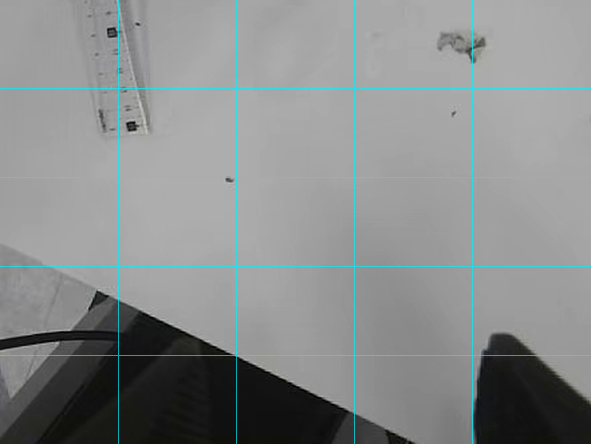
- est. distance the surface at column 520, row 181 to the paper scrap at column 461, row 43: 7.7 centimetres.
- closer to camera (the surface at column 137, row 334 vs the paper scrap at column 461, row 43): The paper scrap at column 461, row 43.
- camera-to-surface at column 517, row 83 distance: 32.5 centimetres.
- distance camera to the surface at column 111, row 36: 36.3 centimetres.
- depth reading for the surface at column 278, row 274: 36.0 centimetres.
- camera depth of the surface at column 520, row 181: 32.9 centimetres.
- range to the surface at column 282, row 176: 35.5 centimetres.
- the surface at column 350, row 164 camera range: 34.6 centimetres.
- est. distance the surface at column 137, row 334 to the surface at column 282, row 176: 49.1 centimetres.
